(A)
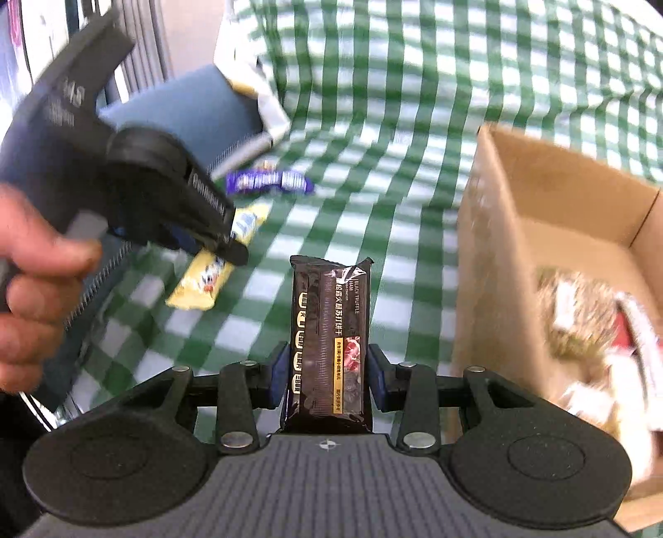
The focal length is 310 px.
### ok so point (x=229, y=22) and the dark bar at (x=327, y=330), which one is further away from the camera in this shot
Point (x=229, y=22).

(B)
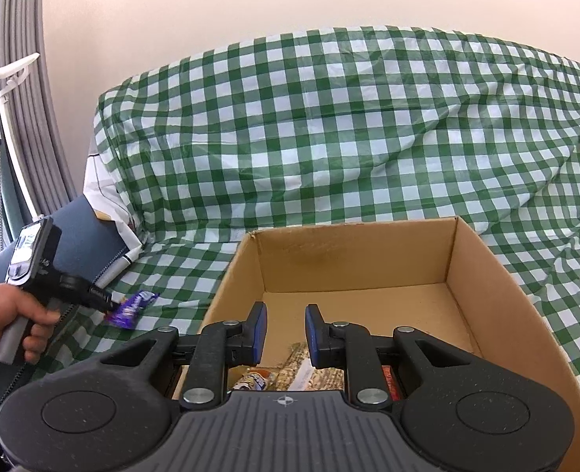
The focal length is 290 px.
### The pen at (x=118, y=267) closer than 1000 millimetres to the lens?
Yep.

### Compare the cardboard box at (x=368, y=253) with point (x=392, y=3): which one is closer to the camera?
The cardboard box at (x=368, y=253).

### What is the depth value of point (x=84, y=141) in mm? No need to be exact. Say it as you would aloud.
Eight hundred seven millimetres.

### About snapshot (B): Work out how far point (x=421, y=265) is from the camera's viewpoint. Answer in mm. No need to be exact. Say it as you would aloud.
Three hundred seventy-one millimetres.

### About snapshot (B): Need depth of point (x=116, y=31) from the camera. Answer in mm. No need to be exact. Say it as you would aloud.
Six hundred thirty millimetres.

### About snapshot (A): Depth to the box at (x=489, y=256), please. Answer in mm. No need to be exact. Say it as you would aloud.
One hundred eighty-four millimetres.

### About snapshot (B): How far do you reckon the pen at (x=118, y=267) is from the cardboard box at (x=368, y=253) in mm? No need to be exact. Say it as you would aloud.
Four hundred fifty-seven millimetres.

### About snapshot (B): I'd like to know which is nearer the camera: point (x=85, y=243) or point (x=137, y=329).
Point (x=137, y=329).

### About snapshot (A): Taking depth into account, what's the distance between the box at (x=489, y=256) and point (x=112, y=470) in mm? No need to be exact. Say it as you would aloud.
Two hundred twelve millimetres.

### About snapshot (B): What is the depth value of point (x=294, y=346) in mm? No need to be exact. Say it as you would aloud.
Three hundred twenty-two millimetres.

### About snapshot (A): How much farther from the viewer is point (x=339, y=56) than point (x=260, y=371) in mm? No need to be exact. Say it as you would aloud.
Three hundred fifty-two millimetres.

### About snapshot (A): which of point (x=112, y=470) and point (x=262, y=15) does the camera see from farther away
Point (x=262, y=15).

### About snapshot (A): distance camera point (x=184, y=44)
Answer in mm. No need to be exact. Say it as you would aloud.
Six hundred seventy-six millimetres.

